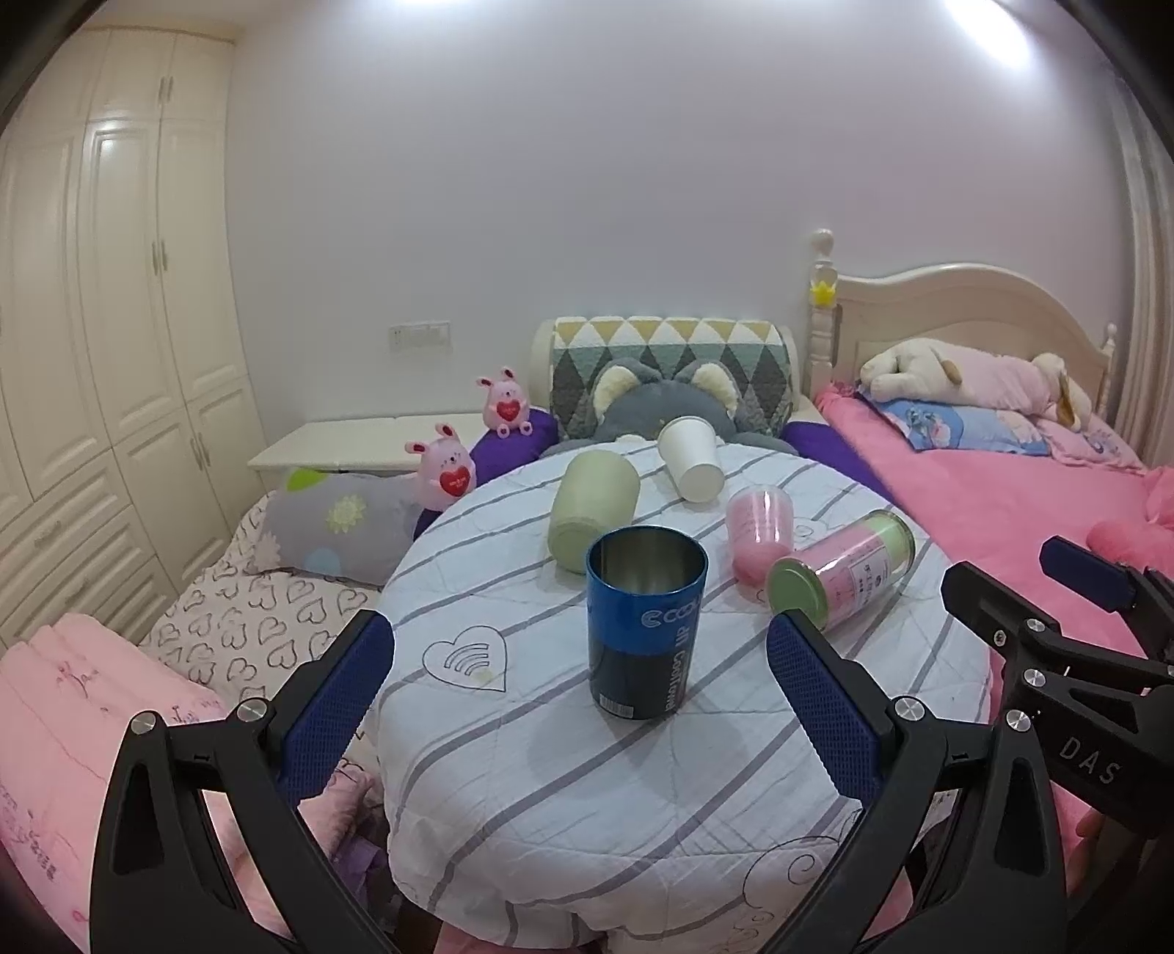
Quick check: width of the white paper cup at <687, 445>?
5.7 centimetres.
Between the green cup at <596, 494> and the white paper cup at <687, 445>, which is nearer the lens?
The green cup.
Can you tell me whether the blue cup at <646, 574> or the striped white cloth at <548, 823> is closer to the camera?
The striped white cloth.
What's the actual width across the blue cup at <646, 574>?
5.9 centimetres.
